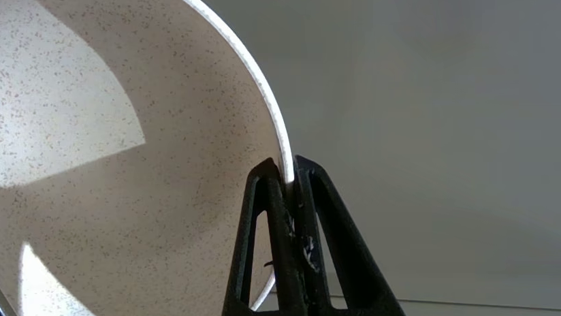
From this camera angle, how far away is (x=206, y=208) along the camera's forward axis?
15.3cm

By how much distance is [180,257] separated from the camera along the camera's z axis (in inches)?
6.21

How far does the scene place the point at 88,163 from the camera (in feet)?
0.519

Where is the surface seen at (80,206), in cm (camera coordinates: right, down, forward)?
(-7.5, 1.8, 16.1)

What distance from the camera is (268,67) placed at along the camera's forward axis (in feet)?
0.835

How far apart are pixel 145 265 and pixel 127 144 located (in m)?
0.045

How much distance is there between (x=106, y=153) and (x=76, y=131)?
13 millimetres

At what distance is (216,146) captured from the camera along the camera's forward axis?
5.78 inches

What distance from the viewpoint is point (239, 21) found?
0.249m

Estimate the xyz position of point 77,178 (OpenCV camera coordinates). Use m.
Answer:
(-0.075, 0.007, 0.160)

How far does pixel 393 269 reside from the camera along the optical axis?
28.6 centimetres

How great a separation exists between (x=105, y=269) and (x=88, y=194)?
0.094 feet

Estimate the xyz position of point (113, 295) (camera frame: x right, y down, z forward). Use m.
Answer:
(-0.063, 0.051, 0.158)

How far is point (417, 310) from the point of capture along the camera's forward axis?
0.296 metres

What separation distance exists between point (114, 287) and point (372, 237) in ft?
0.556

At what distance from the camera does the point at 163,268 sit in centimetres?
15.8
